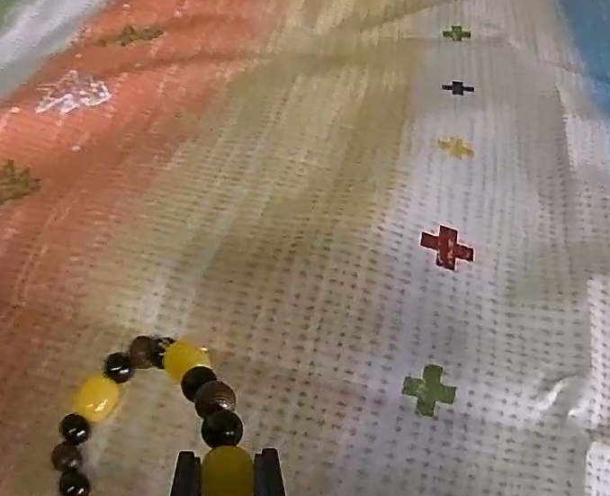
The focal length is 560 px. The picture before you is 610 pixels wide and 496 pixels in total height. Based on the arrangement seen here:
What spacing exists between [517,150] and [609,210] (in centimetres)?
4.9

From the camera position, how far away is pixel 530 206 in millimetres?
214

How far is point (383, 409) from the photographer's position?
0.520 ft

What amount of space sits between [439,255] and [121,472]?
0.13 metres

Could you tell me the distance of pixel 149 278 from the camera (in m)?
0.19

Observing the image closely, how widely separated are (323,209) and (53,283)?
105mm

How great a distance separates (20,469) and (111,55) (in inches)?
9.35

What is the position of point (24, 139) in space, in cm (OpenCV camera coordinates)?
(-13.6, -5.8, 24.7)

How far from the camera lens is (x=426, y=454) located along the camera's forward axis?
14.9cm

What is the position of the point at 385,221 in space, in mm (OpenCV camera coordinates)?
(30, -10, 207)

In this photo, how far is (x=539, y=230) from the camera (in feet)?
0.67

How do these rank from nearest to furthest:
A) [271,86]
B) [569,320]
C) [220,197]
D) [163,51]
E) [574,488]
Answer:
[574,488]
[569,320]
[220,197]
[271,86]
[163,51]

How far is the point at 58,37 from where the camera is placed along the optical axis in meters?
0.32

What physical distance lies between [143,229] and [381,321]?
0.10m

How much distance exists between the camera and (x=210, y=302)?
0.18 m

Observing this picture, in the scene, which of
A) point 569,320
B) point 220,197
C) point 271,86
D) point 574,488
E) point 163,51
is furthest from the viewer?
point 163,51

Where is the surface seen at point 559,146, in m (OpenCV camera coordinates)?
(0.121, -0.052, 0.241)

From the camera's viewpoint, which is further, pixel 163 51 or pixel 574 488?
pixel 163 51

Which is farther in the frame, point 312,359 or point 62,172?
point 62,172

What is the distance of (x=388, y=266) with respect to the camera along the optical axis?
19.2 cm

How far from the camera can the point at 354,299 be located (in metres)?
0.18

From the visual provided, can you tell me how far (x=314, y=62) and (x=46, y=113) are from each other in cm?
14.2

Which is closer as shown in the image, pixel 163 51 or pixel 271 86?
pixel 271 86
